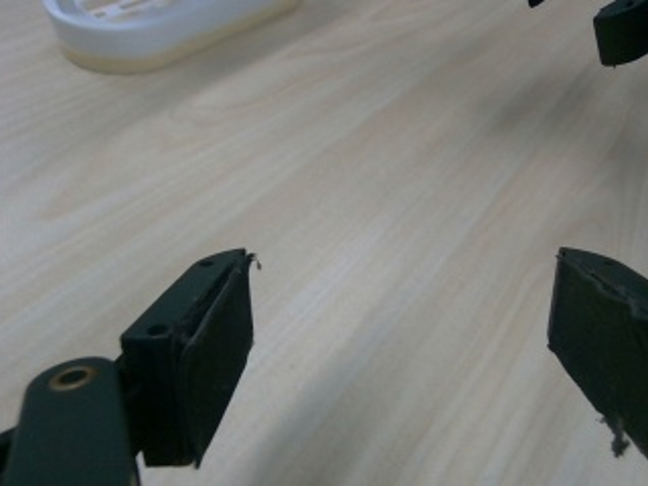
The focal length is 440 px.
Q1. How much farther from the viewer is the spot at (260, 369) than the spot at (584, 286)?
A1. 6.5 centimetres

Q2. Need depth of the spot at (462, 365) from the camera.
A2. 15.4 centimetres

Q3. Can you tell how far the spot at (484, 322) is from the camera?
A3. 16.5 centimetres

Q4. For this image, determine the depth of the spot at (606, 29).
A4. 15.7 centimetres

